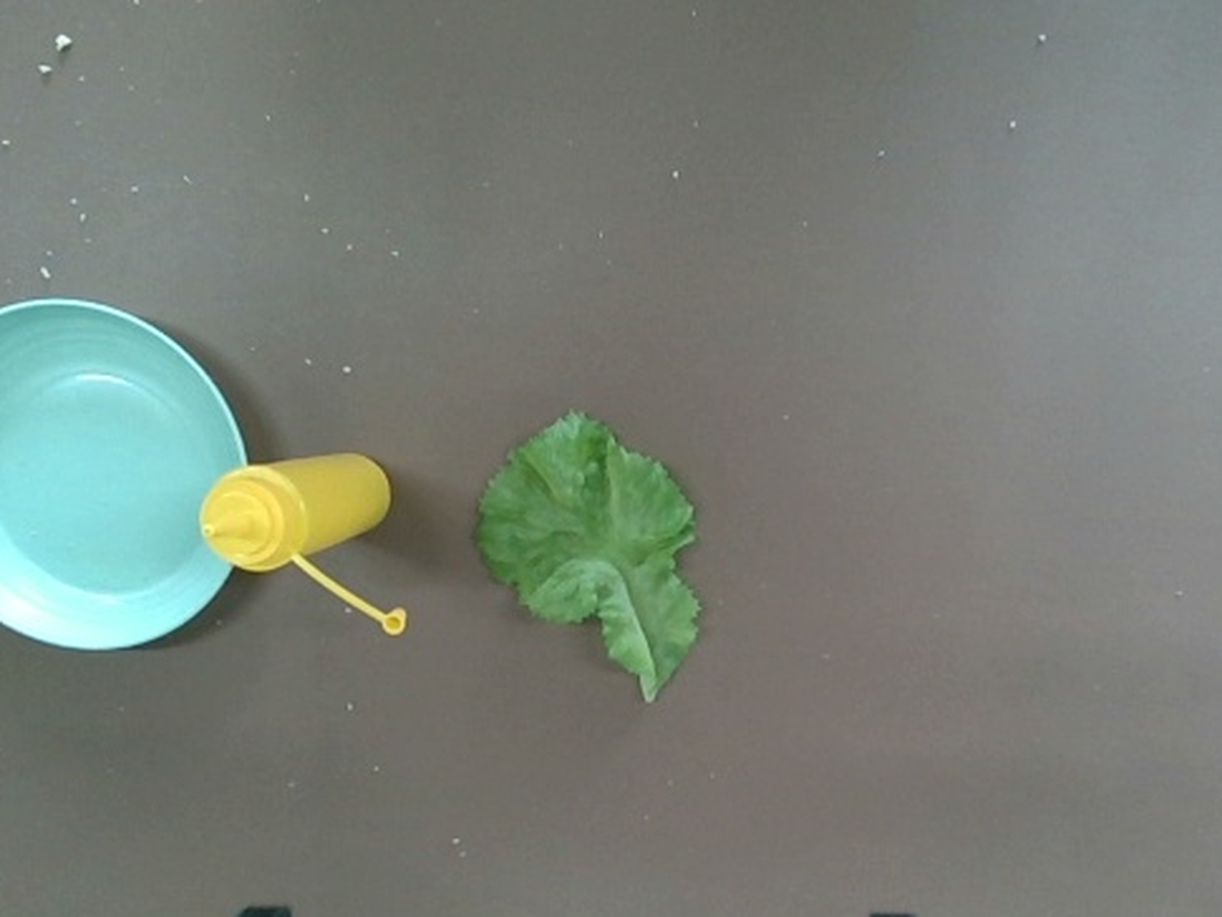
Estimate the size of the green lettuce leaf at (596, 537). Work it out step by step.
Physical size ~ 14.0 cm
Edge pixels: (505, 469), (696, 613)
Size in pixels = sqrt((696 - 505)**2 + (613 - 469)**2) = 239 px
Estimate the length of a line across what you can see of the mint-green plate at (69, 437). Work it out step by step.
Physical size ~ 19.6 cm
Edge pixels: (47, 641), (93, 304)
Size in pixels = sqrt((93 - 47)**2 + (641 - 304)**2) = 340 px
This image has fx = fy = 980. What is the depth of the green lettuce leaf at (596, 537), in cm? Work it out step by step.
Distance = focal length * physical size / size in pixels = 980 * 14.0 / 239 = 57.4 cm
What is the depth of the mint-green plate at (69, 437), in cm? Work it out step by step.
Distance = focal length * physical size / size in pixels = 980 * 19.6 / 340 = 56.5 cm
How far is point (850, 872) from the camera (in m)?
0.613
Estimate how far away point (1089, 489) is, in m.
0.567
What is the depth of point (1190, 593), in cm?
57.8
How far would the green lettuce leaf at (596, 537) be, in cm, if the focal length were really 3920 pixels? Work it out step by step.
Distance = focal length * physical size / size in pixels = 3920 * 14.0 / 239 = 229.6 cm
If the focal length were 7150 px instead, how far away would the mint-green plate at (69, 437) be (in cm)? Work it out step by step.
Distance = focal length * physical size / size in pixels = 7150 * 19.6 / 340 = 412.2 cm
